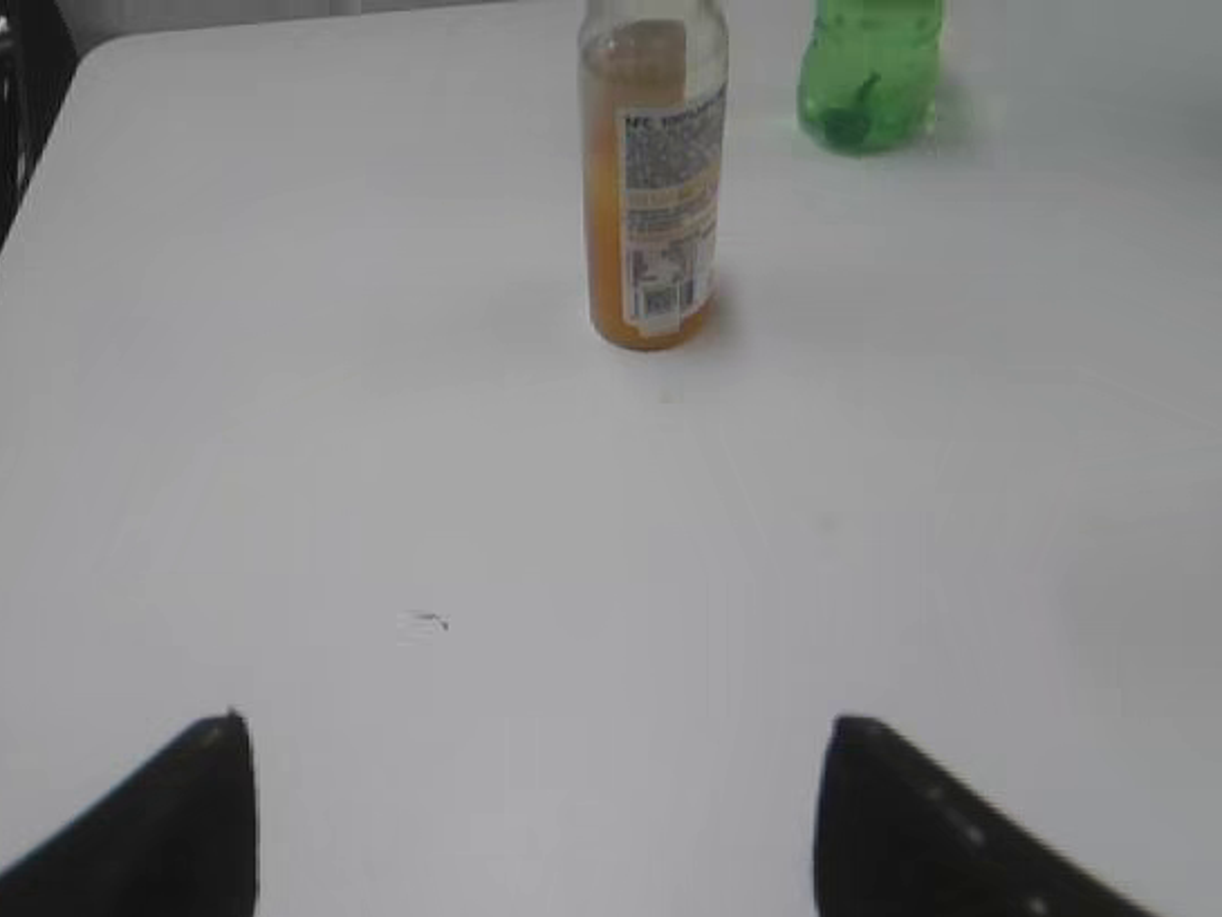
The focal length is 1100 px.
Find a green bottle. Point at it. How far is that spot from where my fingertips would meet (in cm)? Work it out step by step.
Where the fingertips would meet: at (531, 803), depth ≈ 12.0 cm
Green bottle: at (868, 77), depth ≈ 50.1 cm
Ahead = object depth - fingertip depth = 50.1 - 12.0 = 38.1 cm
Right of the fingertips ≈ 15.9 cm
Down from the fingertips ≈ -22.6 cm
Distance = sqrt(ahead^2 + right^2 + down^2) = sqrt(38.1^2 + 15.9^2 + (-22.6)^2) = 47.1 cm
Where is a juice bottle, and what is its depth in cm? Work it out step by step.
Pixel: (655, 189)
Edge pixels: (584, 176), (720, 176)
Size in the image = 720 - 584 = 136 px
Actual size ≈ 5.3 cm
Distance = focal length * actual size / size in the image = 1100 * 5.3 / 136 = 42.9 cm
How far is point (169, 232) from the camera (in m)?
0.540
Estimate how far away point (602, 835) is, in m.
0.345
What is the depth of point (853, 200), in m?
0.518
